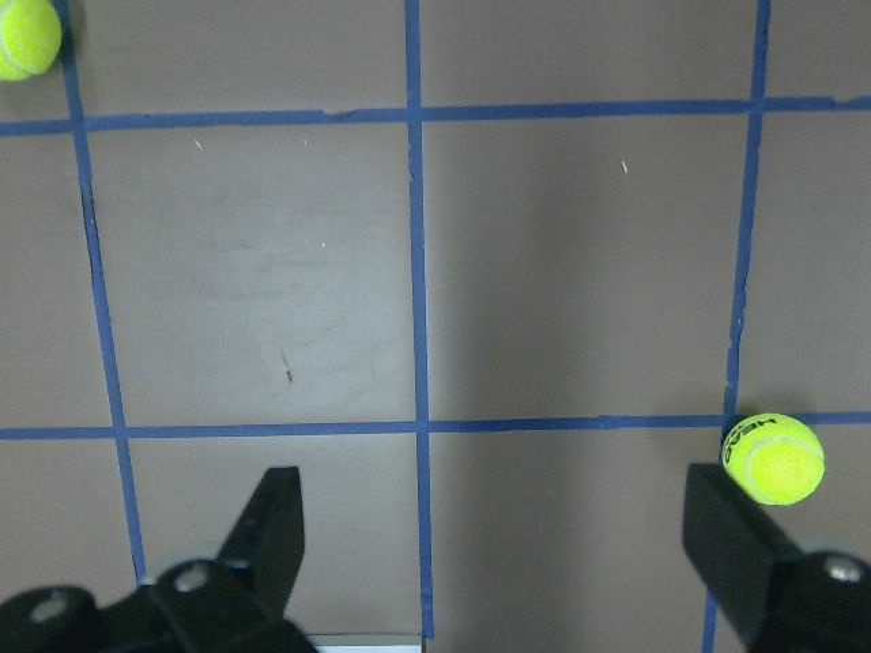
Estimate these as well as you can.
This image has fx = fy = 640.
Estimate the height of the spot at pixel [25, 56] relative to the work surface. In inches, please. It's 1.7 inches up.
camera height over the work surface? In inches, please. The camera is at 18.6 inches.
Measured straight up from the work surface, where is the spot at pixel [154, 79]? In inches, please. It's 0.0 inches up.
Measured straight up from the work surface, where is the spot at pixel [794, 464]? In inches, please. Its height is 2.4 inches.
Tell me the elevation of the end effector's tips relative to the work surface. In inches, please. The drop is 12.8 inches.
